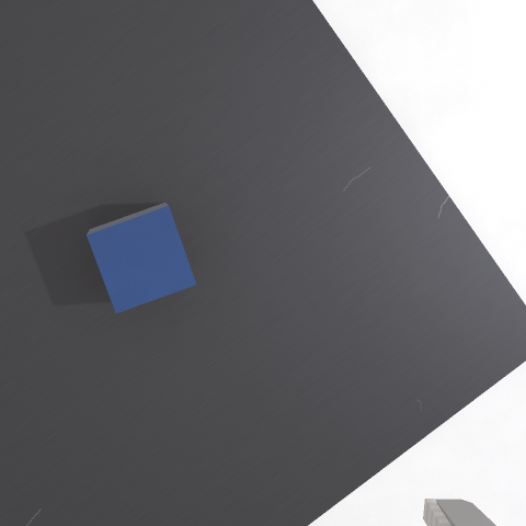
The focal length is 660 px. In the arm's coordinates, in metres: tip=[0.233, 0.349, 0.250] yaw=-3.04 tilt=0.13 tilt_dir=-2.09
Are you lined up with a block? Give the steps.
Block: at (140, 258)
Where the gripper would land: (123, 305)
Error right in the image: about 0.006 m
Error up in the image: about 0.023 m
Image right, in the arm's axes = (cos(yaw), sin(yaw)) = (cos(-3.04), sin(-3.04)) = (-0.995, -0.101)
Image up, in the arm's axes = (-sin(yaw), cos(yaw)) = (0.101, -0.995)
Move = error right * image right + error up * image up = 0.006 * (-0.995, -0.101) + 0.023 * (0.101, -0.995) = (-0.004, -0.023) m
New position = tip + move = (0.233, 0.349) + (-0.004, -0.023) = (0.229, 0.326) m
Length of the move = sqrt((-0.004)^2 + (-0.023)^2) = 0.023 m
Lined up (within 0.02 m)? 0.023 >= 0.02, so no
